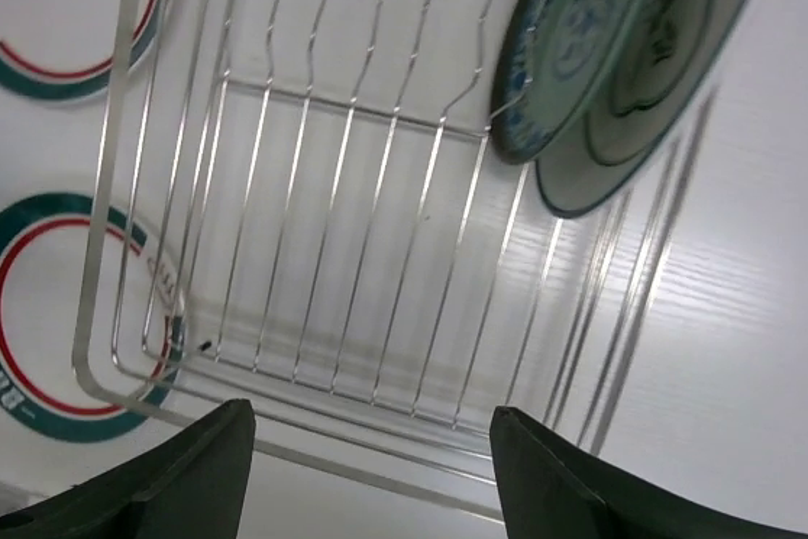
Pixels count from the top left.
Prompt: Tell me whether the white dark-rimmed plate at (688, 22) is left or right of the end effector.
Options: right | left
Response: right

Prompt: can u tell if the patterned plate at (578, 31) is left or right of gripper
Options: right | left
Response: right

Prompt: if the hand moves 10 cm straight ahead, does it still fall short of the white dark-rimmed plate at (688, 22)
Options: No | Yes
Response: Yes

Prompt: i need the depth for the patterned plate at (578, 31)
Options: 8.5 cm | 29.8 cm | 55.9 cm | 15.9 cm
Response: 29.8 cm

